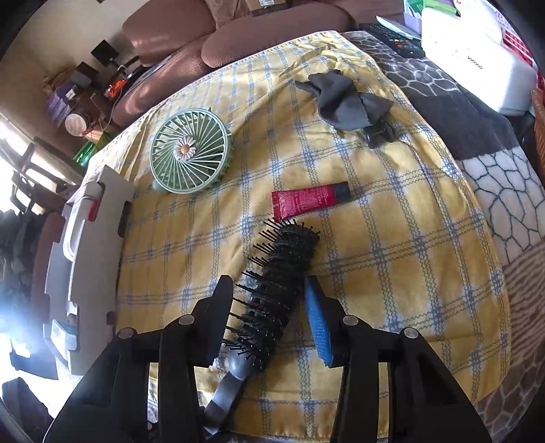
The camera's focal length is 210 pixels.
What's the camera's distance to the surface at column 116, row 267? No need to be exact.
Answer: about 20 centimetres
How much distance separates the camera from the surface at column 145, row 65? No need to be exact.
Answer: about 94 centimetres
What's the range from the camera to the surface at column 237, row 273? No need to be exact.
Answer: about 15 centimetres
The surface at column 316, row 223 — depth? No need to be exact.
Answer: about 14 centimetres
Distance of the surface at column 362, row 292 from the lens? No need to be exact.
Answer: about 11 centimetres
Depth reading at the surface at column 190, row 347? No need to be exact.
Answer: about 6 centimetres
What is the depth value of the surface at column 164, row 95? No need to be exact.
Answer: about 73 centimetres
